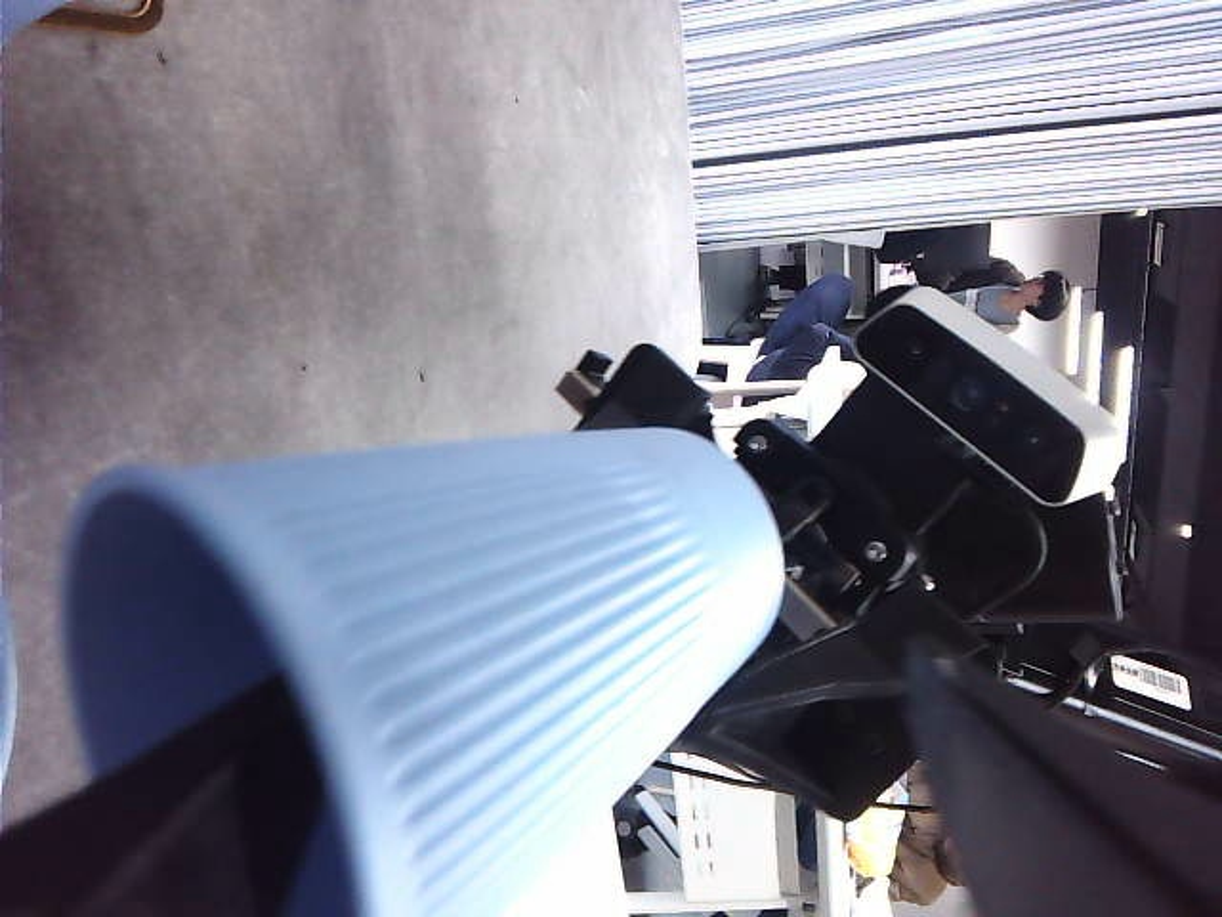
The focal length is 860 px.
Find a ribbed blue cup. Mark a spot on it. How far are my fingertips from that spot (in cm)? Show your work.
Where the fingertips would meet: pixel (632, 667), depth ≈ 12.3 cm
Ribbed blue cup: pixel (499, 621), depth ≈ 9.9 cm
Forward = object depth − fingertip depth = 9.9 − 12.3 = -2.4 cm
Right of the fingertips ≈ -1.5 cm
Down from the fingertips ≈ -1.1 cm
Distance = √(forward² + right² + down²) = √((-2.4)² + (-1.5)² + (-1.1)²) = 3.0 cm
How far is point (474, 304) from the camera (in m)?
0.447
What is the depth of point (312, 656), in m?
0.082
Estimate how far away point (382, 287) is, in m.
0.372
